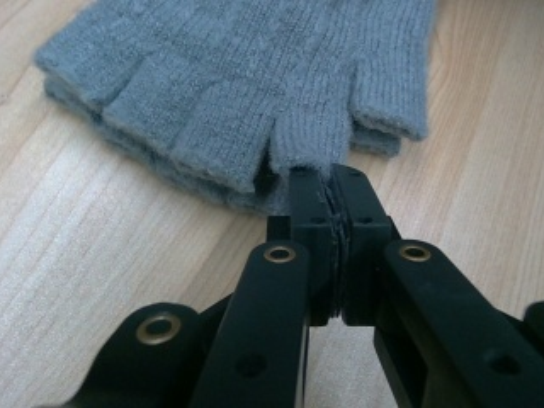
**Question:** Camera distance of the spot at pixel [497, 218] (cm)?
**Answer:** 13.4 centimeters, roughly.

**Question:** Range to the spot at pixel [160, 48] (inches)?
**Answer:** 4.7 inches from the camera.

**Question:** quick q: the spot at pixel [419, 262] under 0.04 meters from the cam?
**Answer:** No

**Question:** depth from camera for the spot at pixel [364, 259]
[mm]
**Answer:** I'd estimate 79 millimeters.

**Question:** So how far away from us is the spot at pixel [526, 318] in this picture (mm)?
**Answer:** I'd estimate 57 millimeters.

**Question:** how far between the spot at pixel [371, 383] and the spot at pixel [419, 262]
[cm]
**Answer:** Looks like 5.8 centimeters.

